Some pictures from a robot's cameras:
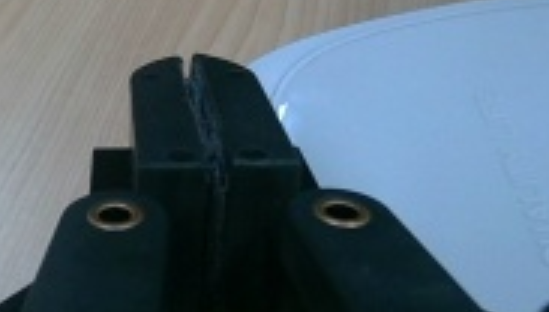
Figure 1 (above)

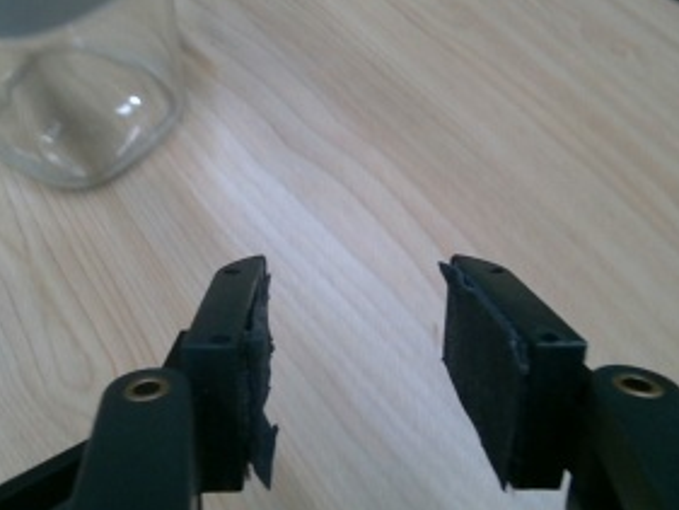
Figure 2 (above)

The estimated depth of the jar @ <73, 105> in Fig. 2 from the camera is 207 mm.
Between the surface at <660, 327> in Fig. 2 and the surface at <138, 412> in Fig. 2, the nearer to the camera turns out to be the surface at <138, 412> in Fig. 2.
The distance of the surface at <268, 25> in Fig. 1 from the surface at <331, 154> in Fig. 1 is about 202 mm.
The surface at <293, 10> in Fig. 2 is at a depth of 265 mm.
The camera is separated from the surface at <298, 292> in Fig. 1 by 82 mm.
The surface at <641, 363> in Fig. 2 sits 195 mm from the camera.
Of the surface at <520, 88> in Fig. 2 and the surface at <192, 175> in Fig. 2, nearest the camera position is the surface at <192, 175> in Fig. 2.
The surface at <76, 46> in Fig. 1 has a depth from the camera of 279 mm.
